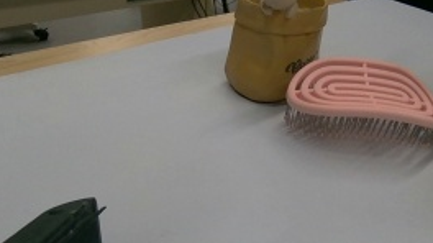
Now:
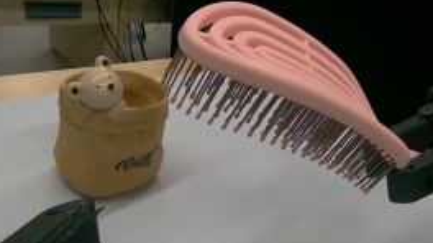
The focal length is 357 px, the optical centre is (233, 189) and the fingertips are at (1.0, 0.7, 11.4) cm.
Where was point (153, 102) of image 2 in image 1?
[318, 5]
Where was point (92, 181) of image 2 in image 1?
[265, 85]
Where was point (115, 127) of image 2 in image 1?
[289, 28]
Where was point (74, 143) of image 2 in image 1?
[250, 49]
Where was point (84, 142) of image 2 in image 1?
[261, 46]
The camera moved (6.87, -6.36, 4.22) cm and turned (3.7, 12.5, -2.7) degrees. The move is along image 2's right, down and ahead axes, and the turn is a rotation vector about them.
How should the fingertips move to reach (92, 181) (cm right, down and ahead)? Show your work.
Match in image 1: (265, 85)
Lens distortion: small
Without the rotation = (265, 85) rotated by (-3.7, -12.5, 2.7) degrees = (191, 109)
Shift in x = 191 - 92 = 99 px
Pixels from centre = 191 - 233 = -42 px
Depth = (focal length * move right - pixels from centre * move ahead) / shift = (357 * 6.87 - (-42) * 4.22) / 99 = (2452.59 - (-177.24)) / 99 = 2629.83 / 99 = 26.6 cm
Right of the camera = (x - centre x) * depth / focal length = (92 - 233) * 26.6 / 357 = -10.5 cm
Down from the camera = (y - centre y) * depth / focal length = (181 - 189) * 26.6 / 357 = -0.6 cm
Offset = (right, down, depth) - fingertips = (-10.5, -0.6, 26.6) - (1.0, 0.7, 11.4) = (-11.5, -1.3, 15.2) cm
If I closed now, would that point be between the fingertips? no
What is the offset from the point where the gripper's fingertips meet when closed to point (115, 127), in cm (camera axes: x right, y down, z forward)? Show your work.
Match in image 1: (289, 28)
Lens distortion: small
Without the rotation = (289, 28) rotated by (-3.7, -12.5, 2.7) degrees = (217, 58)
Shift in x = 217 - 115 = 102 px
Pixels from centre = 217 - 233 = -16 px
Depth = (focal length * move right - pixels from centre * move ahead) / shift = (357 * 6.87 - (-16) * 4.22) / 102 = (2452.59 - (-67.52)) / 102 = 2520.11 / 102 = 24.7 cm
Right of the camera = (x - centre x) * depth / focal length = (115 - 233) * 24.7 / 357 = -8.2 cm
Down from the camera = (y - centre y) * depth / focal length = (127 - 189) * 24.7 / 357 = -4.3 cm
Offset = (right, down, depth) - fingertips = (-8.2, -4.3, 24.7) - (1.0, 0.7, 11.4) = (-9.2, -5.0, 13.3) cm
If I closed now, would that point be between the fingertips? no
